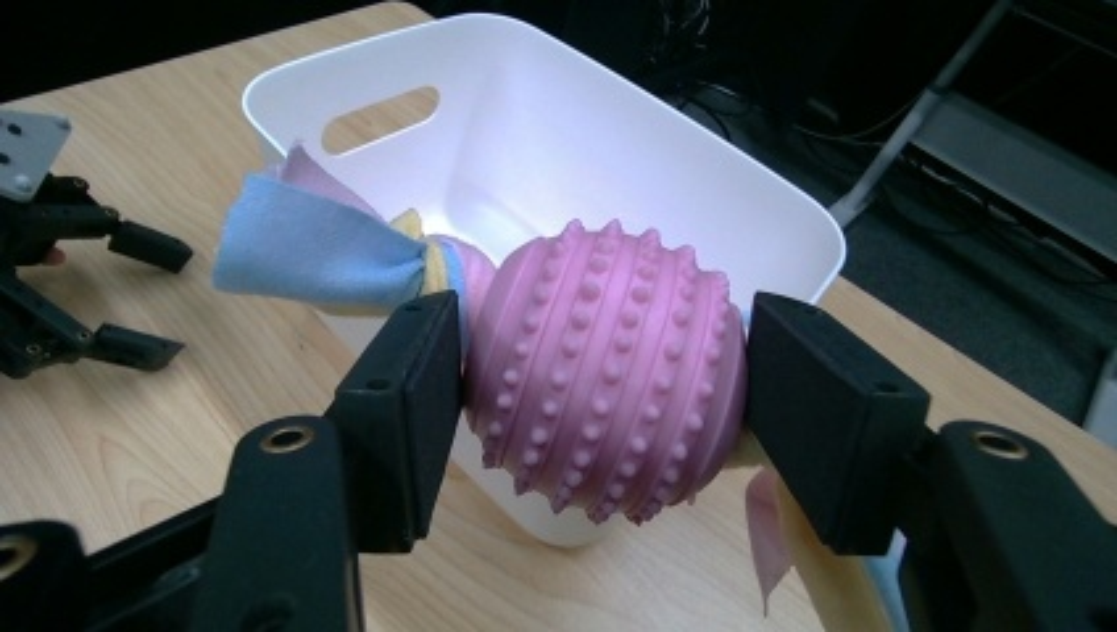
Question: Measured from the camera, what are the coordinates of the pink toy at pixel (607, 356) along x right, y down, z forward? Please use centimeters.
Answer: (0.8, 0.6, 9.0)

